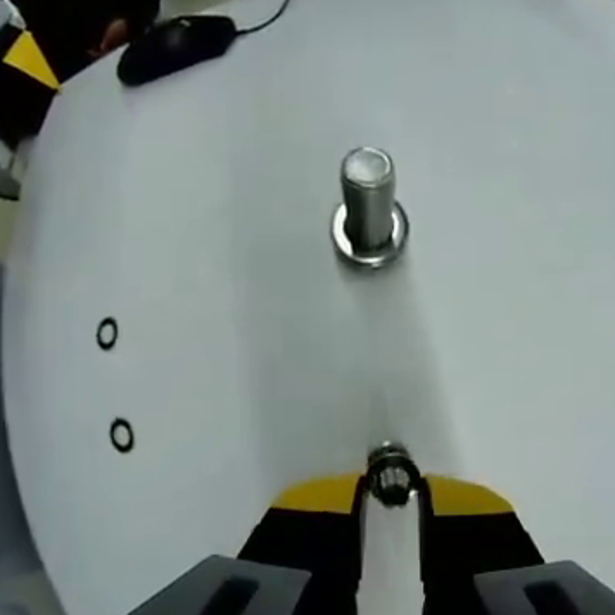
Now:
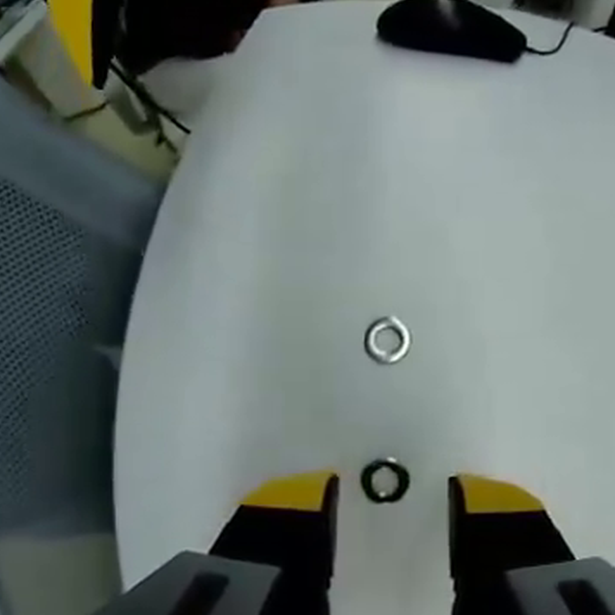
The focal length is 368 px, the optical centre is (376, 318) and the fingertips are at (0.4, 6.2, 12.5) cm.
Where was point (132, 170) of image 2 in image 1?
out of view
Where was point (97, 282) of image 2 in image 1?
out of view
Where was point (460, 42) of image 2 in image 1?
[183, 56]
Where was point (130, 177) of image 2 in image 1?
out of view
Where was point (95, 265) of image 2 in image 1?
out of view
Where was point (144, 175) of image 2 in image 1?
out of view
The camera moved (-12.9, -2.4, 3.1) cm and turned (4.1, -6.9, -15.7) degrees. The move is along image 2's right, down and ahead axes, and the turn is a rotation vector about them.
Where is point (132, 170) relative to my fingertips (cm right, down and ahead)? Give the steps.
Same point in image 1: out of view, so can't triangulate
Depth by eye ≈ 16.7 cm
Right of the camera ≈ -14.3 cm
Down from the camera ≈ -8.7 cm
From the fingertips = (right, down, depth) − fingertips = (-14.3, -8.7, 16.7) − (0.4, 6.2, 12.5) = (-14.7, -14.9, 4.2) cm
Between the fingers? no
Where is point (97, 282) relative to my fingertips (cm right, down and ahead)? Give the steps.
Same point in image 1: out of view, so can't triangulate
Depth by eye ≈ 15.7 cm
Right of the camera ≈ -15.2 cm
Down from the camera ≈ -2.0 cm
From the fingertips = (right, down, depth) − fingertips = (-15.2, -2.0, 15.7) − (0.4, 6.2, 12.5) = (-15.6, -8.2, 3.2) cm
Between the fingers? no
